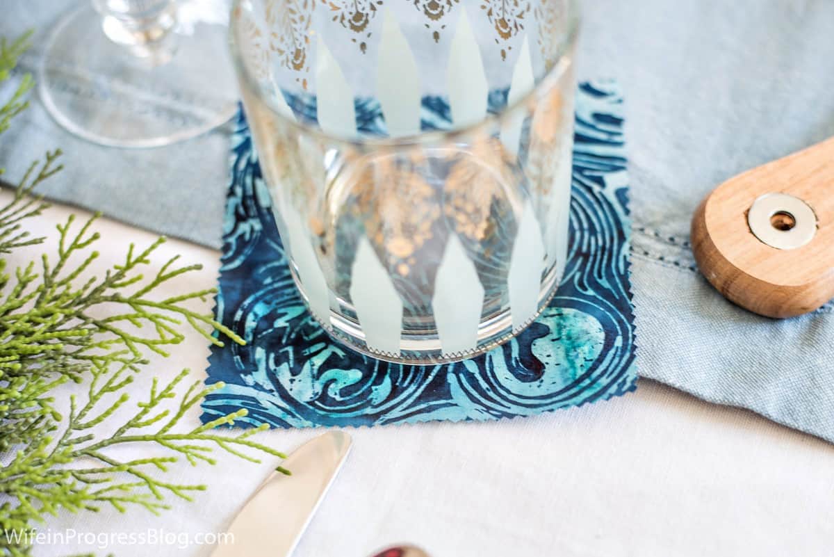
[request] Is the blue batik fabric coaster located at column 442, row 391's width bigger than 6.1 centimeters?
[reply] Yes.
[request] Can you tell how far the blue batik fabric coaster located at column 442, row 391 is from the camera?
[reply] 32.8 centimeters.
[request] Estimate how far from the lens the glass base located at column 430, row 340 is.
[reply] Roughly 32.1 centimeters from the viewpoint.
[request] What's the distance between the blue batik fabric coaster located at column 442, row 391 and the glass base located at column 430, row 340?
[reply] 1.6 centimeters or so.
